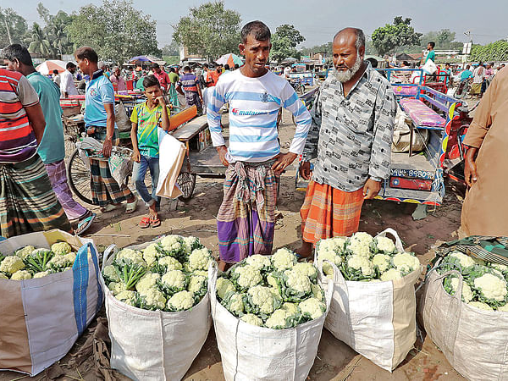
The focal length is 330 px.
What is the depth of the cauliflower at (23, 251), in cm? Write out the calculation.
Endpoints: (18, 257), (31, 245)
Physical size ≈ 13.6 cm
Apparent size = √((31 − 18)² + (257 − 245)²) = 18 px
Depth = focal length × physical size / apparent size = 330 × 13.6 / 18 = 249.3 cm
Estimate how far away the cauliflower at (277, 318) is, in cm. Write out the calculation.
Endpoints: (265, 322), (286, 322)
Physical size ≈ 12.4 cm
Apparent size = 286 − 265 = 21 px
Depth = focal length × physical size / apparent size = 330 × 12.4 / 21 = 194.9 cm
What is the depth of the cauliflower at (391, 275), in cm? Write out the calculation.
Endpoints: (380, 277), (402, 275)
Physical size ≈ 15.1 cm
Apparent size = √((402 − 380)² + (277 − 275)²) = 22 px
Depth = focal length × physical size / apparent size = 330 × 15.1 / 22 = 226.5 cm
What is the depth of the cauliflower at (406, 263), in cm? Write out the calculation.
Endpoints: (392, 263), (420, 263)
Physical size ≈ 19.3 cm
Apparent size = 420 − 392 = 28 px
Depth = focal length × physical size / apparent size = 330 × 19.3 / 28 = 227.5 cm
